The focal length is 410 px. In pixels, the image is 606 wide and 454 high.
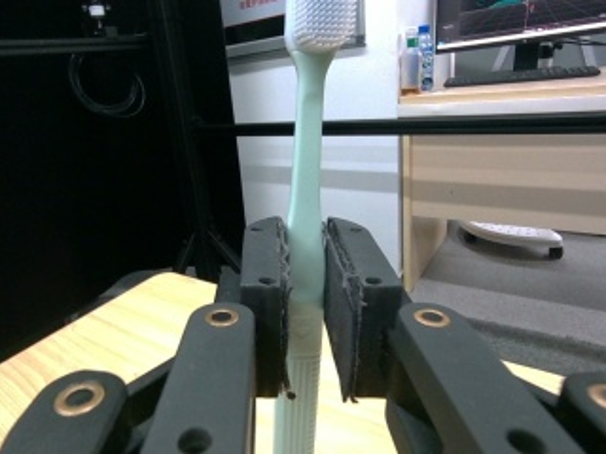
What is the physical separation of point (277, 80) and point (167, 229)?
72.6 centimetres

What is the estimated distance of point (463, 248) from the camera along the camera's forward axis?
6.175ft

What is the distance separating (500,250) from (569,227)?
0.590 meters

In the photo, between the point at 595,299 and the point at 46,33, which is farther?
the point at 595,299

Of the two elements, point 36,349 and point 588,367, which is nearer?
point 36,349

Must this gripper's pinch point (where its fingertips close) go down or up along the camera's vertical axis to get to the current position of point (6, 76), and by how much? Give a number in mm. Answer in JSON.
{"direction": "up", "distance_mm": 433}

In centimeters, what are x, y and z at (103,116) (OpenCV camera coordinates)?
(-67.9, -37.7, 134.2)

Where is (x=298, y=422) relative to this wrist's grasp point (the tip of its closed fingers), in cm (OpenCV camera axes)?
(-0.1, 4.8, 0.1)

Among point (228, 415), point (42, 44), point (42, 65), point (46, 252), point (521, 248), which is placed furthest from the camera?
point (521, 248)

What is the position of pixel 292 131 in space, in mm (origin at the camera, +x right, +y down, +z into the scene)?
(-34, -291, 1253)

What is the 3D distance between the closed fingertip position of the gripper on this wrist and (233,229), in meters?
1.660

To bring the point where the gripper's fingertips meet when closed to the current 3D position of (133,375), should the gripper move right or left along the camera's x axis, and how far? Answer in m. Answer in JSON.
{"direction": "left", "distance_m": 0.174}

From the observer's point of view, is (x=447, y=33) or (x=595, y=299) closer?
(x=595, y=299)

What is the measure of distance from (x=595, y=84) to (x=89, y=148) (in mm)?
1478

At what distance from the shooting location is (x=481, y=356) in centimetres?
6.3

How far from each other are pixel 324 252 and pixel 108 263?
1.519m

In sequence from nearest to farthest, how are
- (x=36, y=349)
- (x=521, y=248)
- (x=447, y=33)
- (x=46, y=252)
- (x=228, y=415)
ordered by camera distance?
(x=228, y=415)
(x=36, y=349)
(x=46, y=252)
(x=447, y=33)
(x=521, y=248)

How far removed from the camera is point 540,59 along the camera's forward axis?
65.87 inches

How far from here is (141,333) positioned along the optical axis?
47.7 centimetres

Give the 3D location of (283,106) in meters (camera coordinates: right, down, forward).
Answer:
(-0.076, -0.445, 1.522)

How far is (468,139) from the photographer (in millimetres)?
1305

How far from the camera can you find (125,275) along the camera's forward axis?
59.44 inches

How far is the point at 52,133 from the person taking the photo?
1.215 meters

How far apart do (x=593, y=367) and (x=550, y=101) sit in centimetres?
72.4

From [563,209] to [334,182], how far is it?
0.714m

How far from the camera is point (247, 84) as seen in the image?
156.7 cm

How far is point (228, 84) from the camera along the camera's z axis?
150.0 cm
